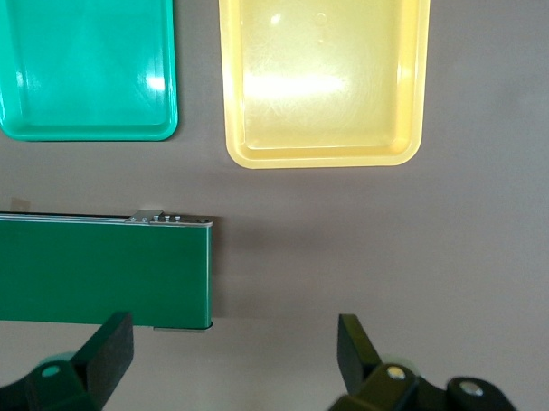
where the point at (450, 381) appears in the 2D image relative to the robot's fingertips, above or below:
below
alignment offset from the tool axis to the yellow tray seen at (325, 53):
10.0 cm right, then 21.6 cm up
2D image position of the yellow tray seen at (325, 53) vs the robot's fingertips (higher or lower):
higher
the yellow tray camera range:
47.5 cm
